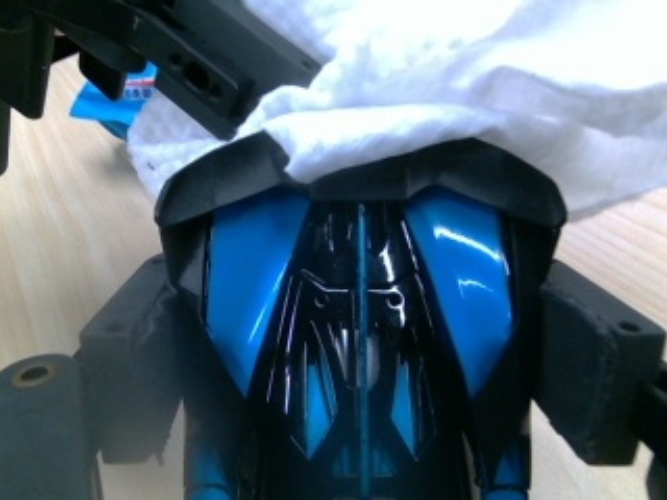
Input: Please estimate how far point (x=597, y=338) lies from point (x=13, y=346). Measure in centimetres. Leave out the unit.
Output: 23.8
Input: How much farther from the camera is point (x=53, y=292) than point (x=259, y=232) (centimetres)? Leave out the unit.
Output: 15.1
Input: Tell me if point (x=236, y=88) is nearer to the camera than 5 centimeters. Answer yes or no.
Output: no
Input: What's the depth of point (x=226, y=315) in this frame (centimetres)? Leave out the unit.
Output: 7.3
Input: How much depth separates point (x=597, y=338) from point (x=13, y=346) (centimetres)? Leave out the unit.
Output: 13.9
